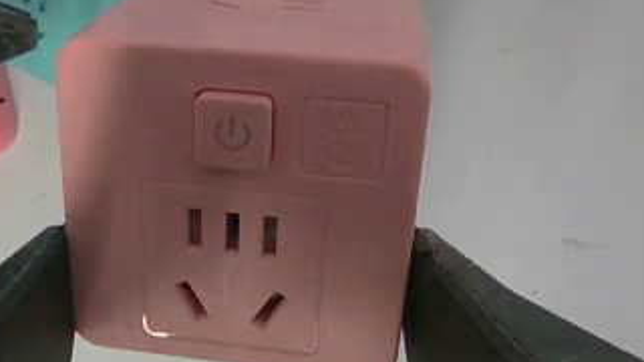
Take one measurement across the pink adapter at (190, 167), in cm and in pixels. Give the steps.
Actual size ~ 5.7 cm
Edges: (62, 159), (420, 183)
Size in pixels = sqrt((420 - 62)**2 + (183 - 159)**2) = 359 px
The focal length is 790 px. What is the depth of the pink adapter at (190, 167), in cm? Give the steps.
Distance from the camera = focal length * actual size / size in pixels = 790 * 5.7 / 359 = 12.5 cm
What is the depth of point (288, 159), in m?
0.122
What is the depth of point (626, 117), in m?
0.256
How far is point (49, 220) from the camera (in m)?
0.323
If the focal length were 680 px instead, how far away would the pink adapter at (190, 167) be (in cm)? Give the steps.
Distance from the camera = focal length * actual size / size in pixels = 680 * 5.7 / 359 = 10.8 cm
